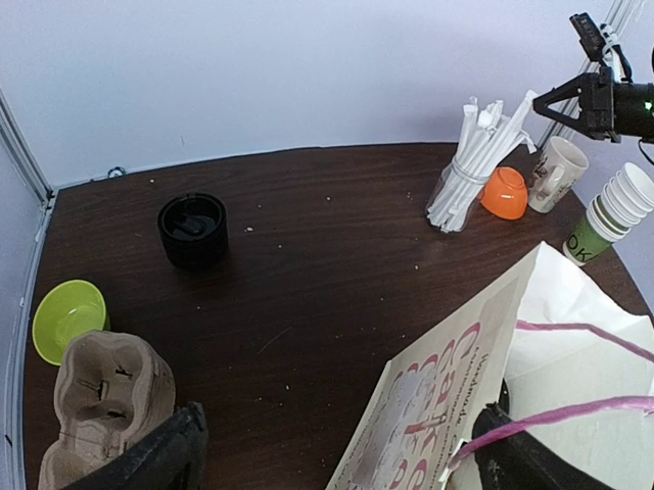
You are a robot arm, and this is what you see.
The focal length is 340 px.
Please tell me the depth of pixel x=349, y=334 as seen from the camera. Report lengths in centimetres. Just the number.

42.3

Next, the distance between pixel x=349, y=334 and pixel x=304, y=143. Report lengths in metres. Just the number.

0.384

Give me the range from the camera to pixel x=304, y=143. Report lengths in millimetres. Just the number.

631

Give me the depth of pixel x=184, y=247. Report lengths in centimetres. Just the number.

38.7

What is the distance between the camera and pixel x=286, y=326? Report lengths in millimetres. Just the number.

418

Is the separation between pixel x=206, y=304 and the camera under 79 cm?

Yes.

